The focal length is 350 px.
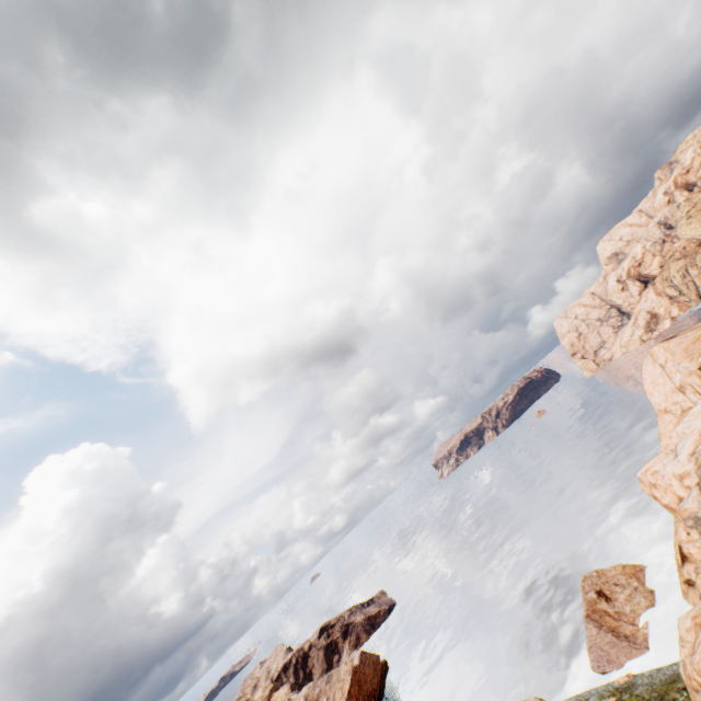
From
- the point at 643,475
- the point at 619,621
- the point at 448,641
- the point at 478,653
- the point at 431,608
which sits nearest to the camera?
the point at 643,475

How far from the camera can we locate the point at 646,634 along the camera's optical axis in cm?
3541

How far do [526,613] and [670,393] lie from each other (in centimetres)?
3912

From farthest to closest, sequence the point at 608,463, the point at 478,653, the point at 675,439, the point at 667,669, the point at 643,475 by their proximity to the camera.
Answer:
1. the point at 608,463
2. the point at 478,653
3. the point at 667,669
4. the point at 675,439
5. the point at 643,475

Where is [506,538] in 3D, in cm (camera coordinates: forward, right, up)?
(7969, 3549, -4271)

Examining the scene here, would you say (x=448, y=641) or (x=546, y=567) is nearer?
(x=546, y=567)

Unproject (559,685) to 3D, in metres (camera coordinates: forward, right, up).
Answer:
(38.19, 22.73, -36.46)

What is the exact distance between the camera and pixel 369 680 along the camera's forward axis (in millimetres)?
62594

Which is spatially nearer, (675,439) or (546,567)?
(675,439)

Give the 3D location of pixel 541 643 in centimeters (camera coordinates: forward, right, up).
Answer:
(4522, 2466, -3780)

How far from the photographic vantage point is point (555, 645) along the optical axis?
142 ft

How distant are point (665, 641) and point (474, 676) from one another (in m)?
27.3

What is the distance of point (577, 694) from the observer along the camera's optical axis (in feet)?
117

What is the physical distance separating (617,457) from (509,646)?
44140 millimetres

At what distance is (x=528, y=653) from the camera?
45.5m

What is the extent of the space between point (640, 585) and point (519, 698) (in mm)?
19189

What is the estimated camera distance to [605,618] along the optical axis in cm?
3925

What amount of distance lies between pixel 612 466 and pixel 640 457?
20.6ft

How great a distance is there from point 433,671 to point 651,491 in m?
60.3

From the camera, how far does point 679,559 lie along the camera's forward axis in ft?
118

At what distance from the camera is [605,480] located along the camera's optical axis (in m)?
67.8

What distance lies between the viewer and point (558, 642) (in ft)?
142

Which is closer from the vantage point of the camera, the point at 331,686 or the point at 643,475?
the point at 643,475
